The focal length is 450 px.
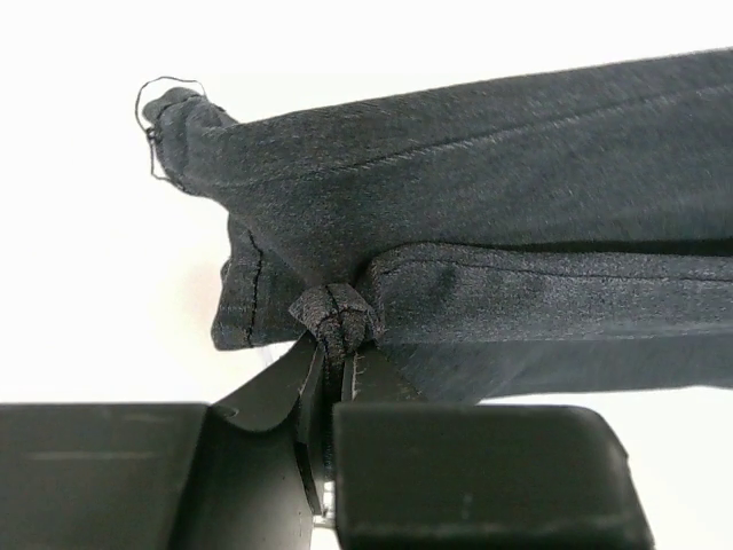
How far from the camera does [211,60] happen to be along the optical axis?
0.243m

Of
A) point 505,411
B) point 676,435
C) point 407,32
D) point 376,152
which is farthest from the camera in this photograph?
point 676,435

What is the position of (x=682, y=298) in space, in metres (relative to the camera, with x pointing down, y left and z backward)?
(0.008, -0.117, -0.163)

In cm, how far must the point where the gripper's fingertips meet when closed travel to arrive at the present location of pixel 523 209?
7.1

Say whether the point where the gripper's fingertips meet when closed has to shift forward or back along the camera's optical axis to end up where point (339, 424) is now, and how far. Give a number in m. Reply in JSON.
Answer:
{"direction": "back", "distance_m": 0.116}

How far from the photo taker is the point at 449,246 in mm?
148

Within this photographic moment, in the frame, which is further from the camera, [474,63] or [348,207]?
[474,63]

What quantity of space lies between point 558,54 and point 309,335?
189 mm

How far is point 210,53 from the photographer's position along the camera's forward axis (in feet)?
0.792

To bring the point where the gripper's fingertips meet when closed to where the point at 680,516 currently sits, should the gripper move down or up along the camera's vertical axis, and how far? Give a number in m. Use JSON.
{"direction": "down", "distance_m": 0.168}

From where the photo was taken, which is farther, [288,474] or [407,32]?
[407,32]

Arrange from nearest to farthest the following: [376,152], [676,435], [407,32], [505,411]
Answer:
[505,411], [376,152], [407,32], [676,435]

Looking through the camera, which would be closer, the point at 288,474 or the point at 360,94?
the point at 288,474

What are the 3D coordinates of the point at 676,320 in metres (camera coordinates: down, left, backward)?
(0.016, -0.117, -0.166)

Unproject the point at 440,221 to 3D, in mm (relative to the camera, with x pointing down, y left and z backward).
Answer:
(-18, -25, -147)

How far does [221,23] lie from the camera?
234mm

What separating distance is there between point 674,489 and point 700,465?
0.031 m

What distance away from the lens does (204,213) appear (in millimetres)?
288

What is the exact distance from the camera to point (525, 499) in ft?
0.097

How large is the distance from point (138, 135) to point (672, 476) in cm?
43.1

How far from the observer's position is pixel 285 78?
0.790 feet

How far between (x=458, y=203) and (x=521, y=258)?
0.098 ft

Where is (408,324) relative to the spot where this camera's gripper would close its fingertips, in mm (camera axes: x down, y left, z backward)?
(-1, -21, 0)

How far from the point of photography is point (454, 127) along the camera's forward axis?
5.28 inches

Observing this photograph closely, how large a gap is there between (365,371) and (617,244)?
0.118 metres

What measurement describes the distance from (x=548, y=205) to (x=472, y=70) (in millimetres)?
109

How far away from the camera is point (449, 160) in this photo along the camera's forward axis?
0.138 metres
